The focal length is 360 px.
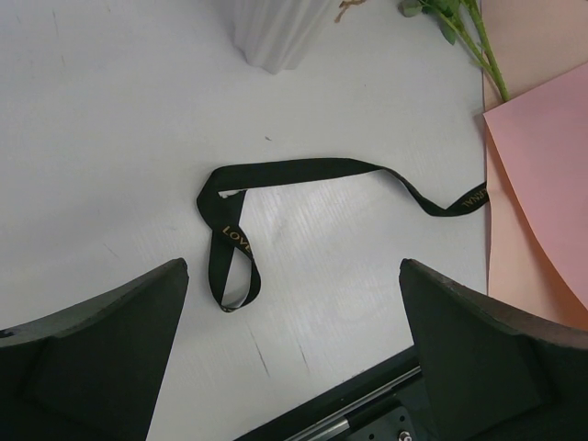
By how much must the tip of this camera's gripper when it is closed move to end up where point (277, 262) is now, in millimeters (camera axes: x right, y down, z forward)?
(-18, 19, 219)

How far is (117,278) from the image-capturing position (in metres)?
0.328

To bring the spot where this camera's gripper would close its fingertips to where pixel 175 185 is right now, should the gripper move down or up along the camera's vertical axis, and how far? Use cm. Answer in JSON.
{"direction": "up", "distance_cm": 5.6}

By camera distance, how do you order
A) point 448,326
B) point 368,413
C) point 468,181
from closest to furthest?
1. point 448,326
2. point 368,413
3. point 468,181

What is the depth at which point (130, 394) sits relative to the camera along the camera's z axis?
99 millimetres

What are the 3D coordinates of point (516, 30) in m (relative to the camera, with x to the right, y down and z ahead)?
(0.280, -0.249, 0.455)

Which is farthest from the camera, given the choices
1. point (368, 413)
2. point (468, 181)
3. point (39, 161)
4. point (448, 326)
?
point (468, 181)

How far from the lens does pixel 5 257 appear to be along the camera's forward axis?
0.998ft

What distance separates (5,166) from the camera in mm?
305

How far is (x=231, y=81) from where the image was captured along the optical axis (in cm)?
35.6

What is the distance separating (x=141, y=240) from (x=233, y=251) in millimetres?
86

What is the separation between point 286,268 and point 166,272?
24.9 centimetres

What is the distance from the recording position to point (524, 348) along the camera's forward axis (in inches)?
2.65

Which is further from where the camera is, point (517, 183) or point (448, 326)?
point (517, 183)

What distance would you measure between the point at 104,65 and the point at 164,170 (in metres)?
0.108

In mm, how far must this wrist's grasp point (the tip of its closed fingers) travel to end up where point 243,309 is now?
225

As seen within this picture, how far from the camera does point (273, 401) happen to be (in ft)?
1.203

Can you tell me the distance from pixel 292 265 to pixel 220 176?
114 mm

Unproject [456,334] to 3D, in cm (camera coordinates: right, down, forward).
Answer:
(4.3, 2.9, 9.6)

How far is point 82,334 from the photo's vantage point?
77 millimetres

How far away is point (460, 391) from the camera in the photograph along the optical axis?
94 mm

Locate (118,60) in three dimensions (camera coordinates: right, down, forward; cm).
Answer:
(-16.5, -15.3, 32.8)

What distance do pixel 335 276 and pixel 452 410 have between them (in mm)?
287

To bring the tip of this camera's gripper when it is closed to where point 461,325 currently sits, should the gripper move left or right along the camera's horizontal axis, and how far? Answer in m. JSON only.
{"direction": "right", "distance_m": 0.044}

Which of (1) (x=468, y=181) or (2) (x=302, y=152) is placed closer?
(2) (x=302, y=152)

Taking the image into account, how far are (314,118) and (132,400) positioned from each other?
0.330m
